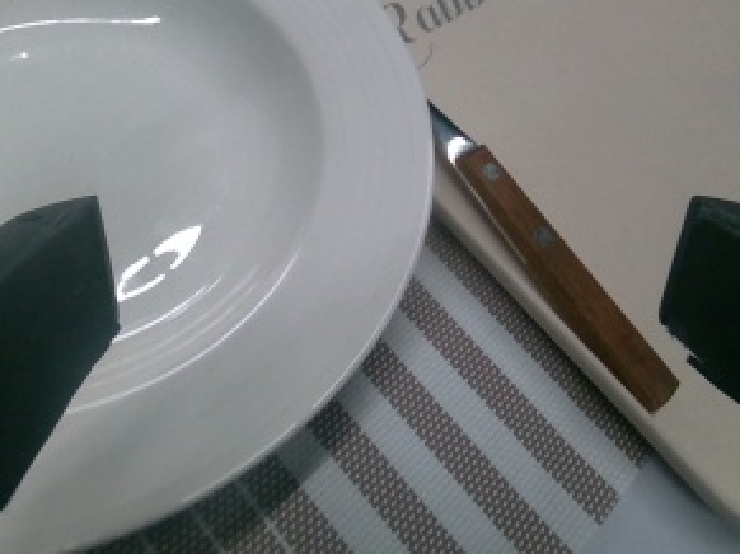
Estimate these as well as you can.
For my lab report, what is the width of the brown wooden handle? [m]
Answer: It's about 0.015 m across.
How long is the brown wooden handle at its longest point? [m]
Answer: 0.098 m.
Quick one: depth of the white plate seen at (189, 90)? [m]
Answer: Close to 0.187 m.
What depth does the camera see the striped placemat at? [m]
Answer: Around 0.157 m.
